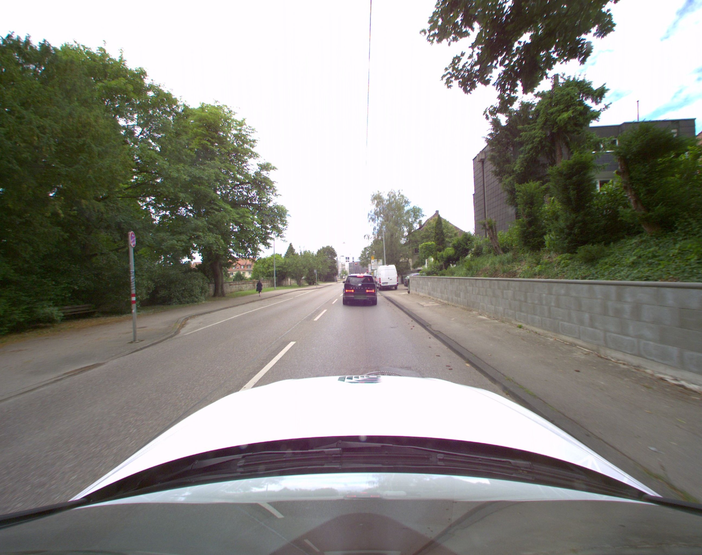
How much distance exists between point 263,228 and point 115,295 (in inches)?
540

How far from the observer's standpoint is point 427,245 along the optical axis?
3609 centimetres

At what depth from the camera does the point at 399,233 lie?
40.2 m

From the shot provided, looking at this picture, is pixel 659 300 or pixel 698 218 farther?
pixel 698 218

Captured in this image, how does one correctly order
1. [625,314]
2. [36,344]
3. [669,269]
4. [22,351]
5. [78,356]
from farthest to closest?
[36,344] → [22,351] → [78,356] → [669,269] → [625,314]

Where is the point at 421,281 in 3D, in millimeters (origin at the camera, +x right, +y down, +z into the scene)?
(4219, 380, 16850)

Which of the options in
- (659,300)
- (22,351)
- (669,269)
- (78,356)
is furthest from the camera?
(22,351)

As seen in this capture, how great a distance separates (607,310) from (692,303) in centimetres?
110

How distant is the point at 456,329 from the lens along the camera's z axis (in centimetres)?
671

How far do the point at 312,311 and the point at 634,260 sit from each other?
999cm

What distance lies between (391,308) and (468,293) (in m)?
3.86

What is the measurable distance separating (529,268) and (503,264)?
2.42 metres

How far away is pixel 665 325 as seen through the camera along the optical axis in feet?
11.4

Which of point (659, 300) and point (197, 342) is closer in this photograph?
point (659, 300)

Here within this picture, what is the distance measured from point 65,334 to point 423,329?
1161cm

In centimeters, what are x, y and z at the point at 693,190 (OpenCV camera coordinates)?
(784, -195, 610)

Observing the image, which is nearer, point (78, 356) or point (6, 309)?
point (78, 356)

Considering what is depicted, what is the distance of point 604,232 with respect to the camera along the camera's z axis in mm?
9191

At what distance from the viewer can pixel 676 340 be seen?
3346 millimetres

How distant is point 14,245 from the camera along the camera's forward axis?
940 centimetres

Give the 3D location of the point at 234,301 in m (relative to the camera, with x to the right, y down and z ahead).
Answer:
(-9.48, 1.93, 20.48)

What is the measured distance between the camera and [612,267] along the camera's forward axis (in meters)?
6.21

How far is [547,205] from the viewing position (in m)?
10.4
